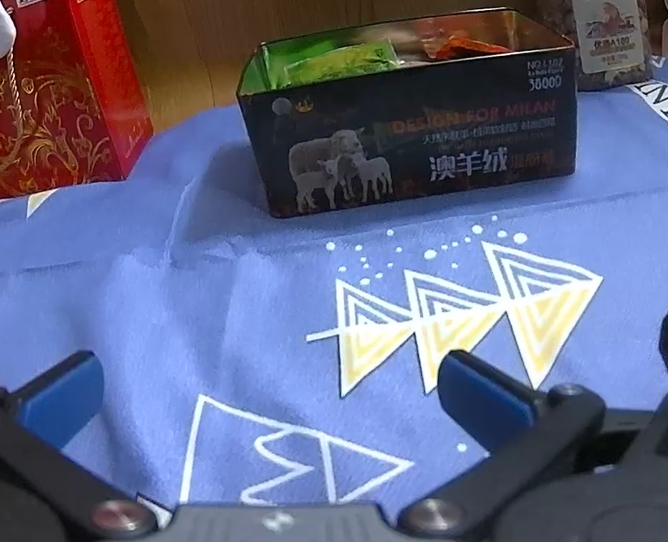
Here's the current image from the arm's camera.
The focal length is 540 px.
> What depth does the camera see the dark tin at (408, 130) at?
11.3 inches
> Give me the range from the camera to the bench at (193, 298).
10.8 inches
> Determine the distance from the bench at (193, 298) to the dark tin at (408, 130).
5.9 inches
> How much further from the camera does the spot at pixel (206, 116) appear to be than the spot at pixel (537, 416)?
13.9 inches
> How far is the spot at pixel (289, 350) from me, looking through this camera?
9.5 inches
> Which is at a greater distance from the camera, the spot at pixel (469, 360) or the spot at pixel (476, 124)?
The spot at pixel (476, 124)
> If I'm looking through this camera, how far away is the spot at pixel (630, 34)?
14.4 inches
